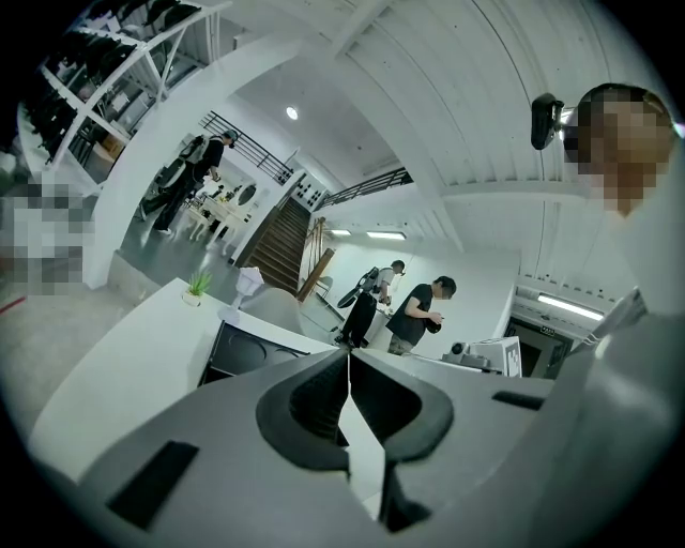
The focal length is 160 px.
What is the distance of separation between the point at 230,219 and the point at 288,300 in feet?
7.58

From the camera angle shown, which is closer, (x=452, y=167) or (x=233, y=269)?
(x=452, y=167)

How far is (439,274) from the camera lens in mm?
2636

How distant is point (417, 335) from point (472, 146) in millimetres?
2082

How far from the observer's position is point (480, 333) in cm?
174.4

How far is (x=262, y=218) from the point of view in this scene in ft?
8.52

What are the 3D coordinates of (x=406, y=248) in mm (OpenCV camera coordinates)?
(1388, -516, 3476)

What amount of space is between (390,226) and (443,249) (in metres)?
1.40

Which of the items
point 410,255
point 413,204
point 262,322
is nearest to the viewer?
point 262,322

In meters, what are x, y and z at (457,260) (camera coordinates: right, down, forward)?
(1.981, -0.195, 2.492)

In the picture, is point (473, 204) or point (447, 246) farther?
point (447, 246)

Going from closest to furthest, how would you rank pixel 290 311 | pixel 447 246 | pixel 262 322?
pixel 262 322, pixel 290 311, pixel 447 246

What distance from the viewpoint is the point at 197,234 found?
2.17m

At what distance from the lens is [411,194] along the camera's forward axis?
2226 millimetres

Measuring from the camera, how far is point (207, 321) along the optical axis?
357 mm

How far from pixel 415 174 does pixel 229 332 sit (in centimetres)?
220.5

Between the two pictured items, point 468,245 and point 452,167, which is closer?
point 452,167

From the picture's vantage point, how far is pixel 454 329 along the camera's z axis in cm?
202.9

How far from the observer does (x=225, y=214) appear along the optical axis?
2290mm

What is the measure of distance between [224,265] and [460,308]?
12.189ft

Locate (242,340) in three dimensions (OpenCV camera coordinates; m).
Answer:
(-0.214, 0.146, 0.293)

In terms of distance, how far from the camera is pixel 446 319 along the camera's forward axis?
218.3cm

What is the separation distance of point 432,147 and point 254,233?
114.13 inches
